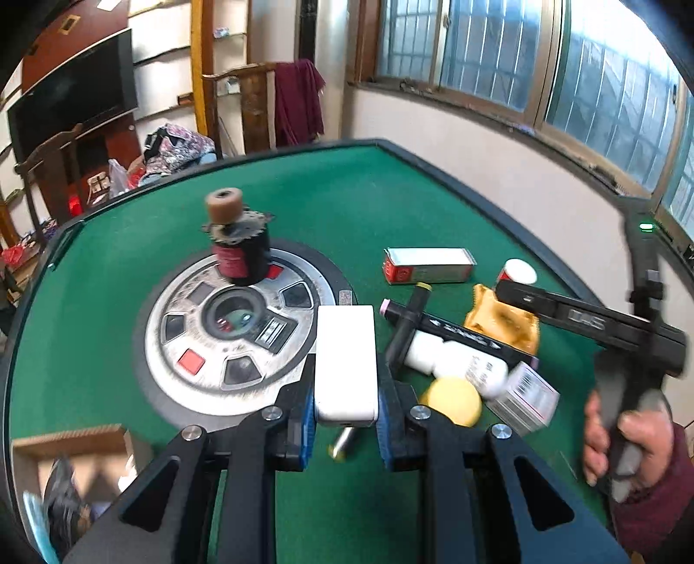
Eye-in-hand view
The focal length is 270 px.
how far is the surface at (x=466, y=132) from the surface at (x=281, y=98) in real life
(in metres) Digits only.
0.862
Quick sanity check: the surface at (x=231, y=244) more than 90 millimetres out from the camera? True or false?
True.
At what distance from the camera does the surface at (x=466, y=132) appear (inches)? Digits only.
40.0
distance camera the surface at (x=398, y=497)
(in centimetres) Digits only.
13.8
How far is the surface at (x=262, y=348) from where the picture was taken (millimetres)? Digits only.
212
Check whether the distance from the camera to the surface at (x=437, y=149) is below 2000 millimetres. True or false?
True.
